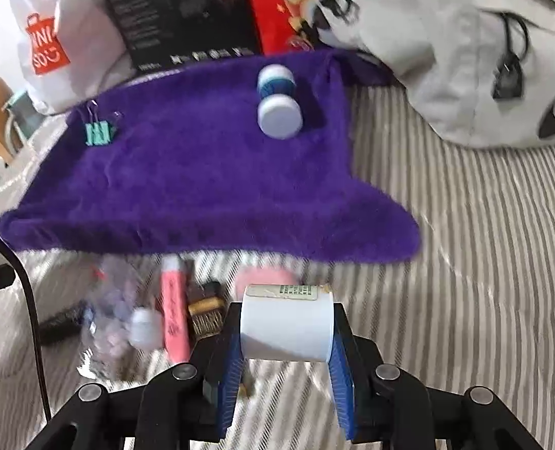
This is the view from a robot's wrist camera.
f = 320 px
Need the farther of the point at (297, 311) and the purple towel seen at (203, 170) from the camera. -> purple towel seen at (203, 170)
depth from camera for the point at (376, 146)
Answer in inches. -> 9.9
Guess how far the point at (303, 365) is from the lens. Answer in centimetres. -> 16.5
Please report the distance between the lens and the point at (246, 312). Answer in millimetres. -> 102
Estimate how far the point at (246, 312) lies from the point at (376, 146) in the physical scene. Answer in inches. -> 7.8
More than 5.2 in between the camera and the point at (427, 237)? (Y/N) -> Y
